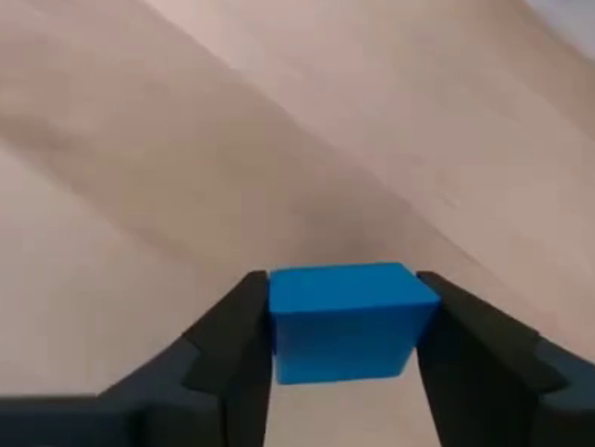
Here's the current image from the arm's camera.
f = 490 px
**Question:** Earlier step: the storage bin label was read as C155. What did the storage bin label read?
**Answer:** The storage bin label read C155.

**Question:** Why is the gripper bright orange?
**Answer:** The gripper isn't orange; its fingers are black.

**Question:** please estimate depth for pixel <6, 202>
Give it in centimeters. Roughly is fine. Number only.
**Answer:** 11

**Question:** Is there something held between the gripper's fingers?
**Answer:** Yes, there is.

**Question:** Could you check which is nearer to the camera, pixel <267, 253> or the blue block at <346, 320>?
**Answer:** blue block at <346, 320>

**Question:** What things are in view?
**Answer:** A blue block, black gripper fingers and a light wood-like surface.

